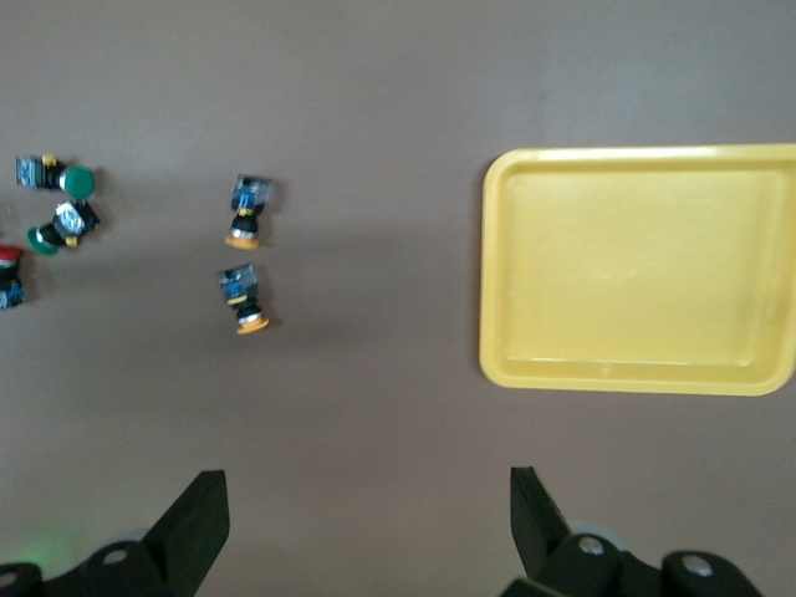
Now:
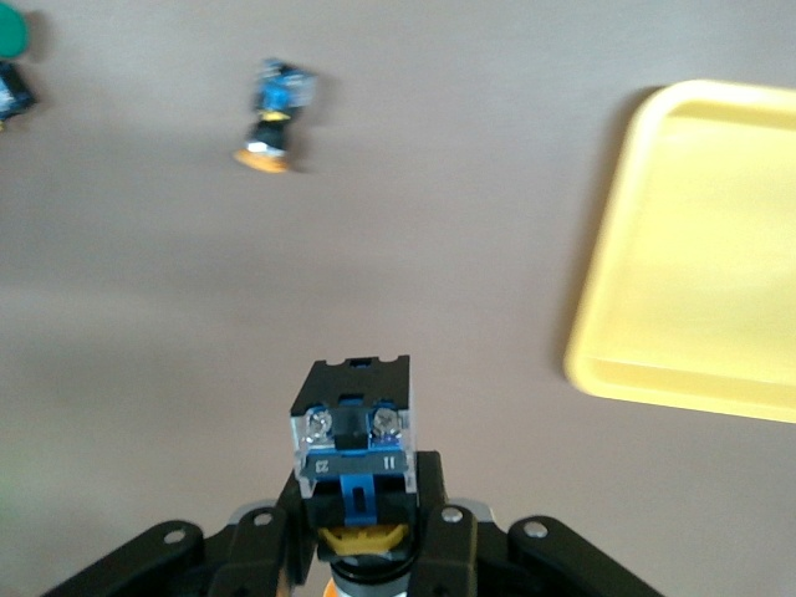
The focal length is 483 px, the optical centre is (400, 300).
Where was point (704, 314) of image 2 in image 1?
[581, 313]
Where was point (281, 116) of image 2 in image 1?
[250, 211]
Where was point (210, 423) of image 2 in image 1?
[227, 442]
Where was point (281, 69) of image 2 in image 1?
[245, 182]
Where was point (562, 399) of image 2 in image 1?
[489, 396]
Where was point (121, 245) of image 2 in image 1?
[155, 312]
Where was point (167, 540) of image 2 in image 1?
on the gripper
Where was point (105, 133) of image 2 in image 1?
[141, 237]
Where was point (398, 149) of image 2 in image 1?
[333, 222]
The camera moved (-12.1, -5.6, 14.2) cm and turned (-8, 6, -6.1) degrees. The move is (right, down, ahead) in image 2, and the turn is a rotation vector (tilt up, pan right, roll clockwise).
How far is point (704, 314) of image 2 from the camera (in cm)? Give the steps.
Match in image 1: (581, 313)
Lens distortion: small
With the camera's turn undone = (581, 313) rotated by (8, -6, 6.1) degrees = (527, 262)
Shift in x = 527 - 704 = -177 px
Pixels from centre = 527 - 400 = 127 px
Depth = (focal length * move right - pixels from centre * move ahead) / shift = (483 * (-12.1) - 127 * 14.2) / (-177) = (-5844.3 - 1803.4) / (-177) = -7647.7 / (-177) = 43.2 cm
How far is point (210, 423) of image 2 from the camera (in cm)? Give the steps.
Match in image 1: (227, 442)
Lens distortion: small
With the camera's turn undone = (227, 442) rotated by (8, -6, 6.1) degrees = (162, 354)
Shift in y = 354 - 423 = -69 px
Pixels from centre = 354 - 300 = 54 px
Depth = (focal length * move down - pixels from centre * move ahead) / shift = (483 * (-5.6) - 54 * 14.2) / (-69) = (-2704.8 - 766.8) / (-69) = -3471.6 / (-69) = 50.3 cm
